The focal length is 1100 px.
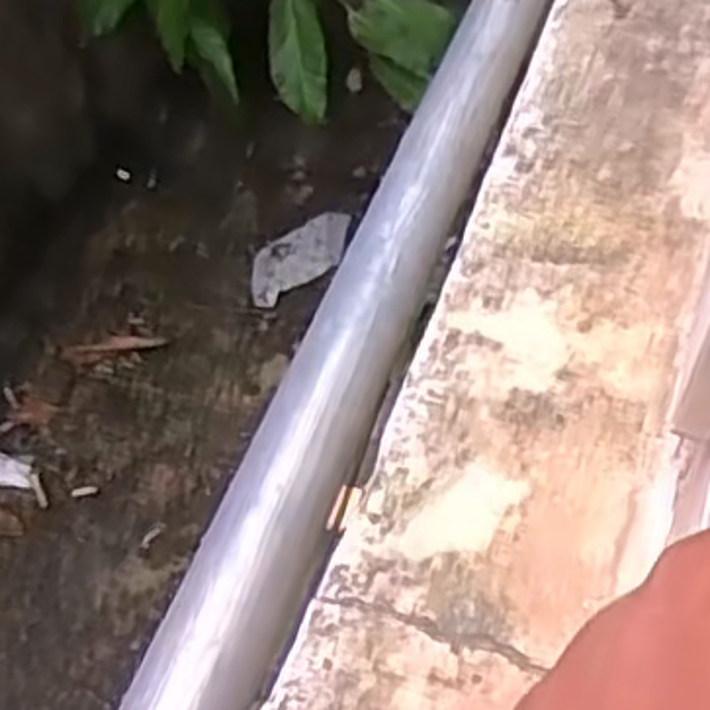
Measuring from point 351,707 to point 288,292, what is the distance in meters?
1.43

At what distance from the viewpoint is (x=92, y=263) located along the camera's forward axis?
69.84 inches

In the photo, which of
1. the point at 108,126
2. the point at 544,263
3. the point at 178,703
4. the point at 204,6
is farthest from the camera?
the point at 108,126

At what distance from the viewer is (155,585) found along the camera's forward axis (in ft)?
4.51

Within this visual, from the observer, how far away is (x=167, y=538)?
1.41 metres

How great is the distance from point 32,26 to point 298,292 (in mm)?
557

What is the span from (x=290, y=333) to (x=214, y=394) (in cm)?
16.2

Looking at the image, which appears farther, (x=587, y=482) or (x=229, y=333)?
(x=229, y=333)

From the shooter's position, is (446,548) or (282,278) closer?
(446,548)

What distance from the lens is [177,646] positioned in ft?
1.87

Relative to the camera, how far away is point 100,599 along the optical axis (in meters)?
1.36

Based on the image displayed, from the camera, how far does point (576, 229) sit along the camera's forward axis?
0.39 metres

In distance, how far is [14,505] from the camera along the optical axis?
143.8cm

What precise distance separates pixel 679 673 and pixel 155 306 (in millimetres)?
1573

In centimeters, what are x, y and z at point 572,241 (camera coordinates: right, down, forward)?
(7.6, -4.0, 38.6)

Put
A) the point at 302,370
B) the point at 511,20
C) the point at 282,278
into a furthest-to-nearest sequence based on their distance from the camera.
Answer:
the point at 282,278
the point at 511,20
the point at 302,370

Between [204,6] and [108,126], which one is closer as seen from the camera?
[204,6]

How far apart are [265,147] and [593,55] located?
1511mm

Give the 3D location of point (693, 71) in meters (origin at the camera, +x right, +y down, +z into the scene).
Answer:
(0.135, -0.113, 0.437)

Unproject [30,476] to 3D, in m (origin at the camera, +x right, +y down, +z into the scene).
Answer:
(-0.422, 0.159, 1.467)

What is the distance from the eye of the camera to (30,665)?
4.280ft

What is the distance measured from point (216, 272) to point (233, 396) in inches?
9.37

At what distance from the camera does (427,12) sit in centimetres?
140.2
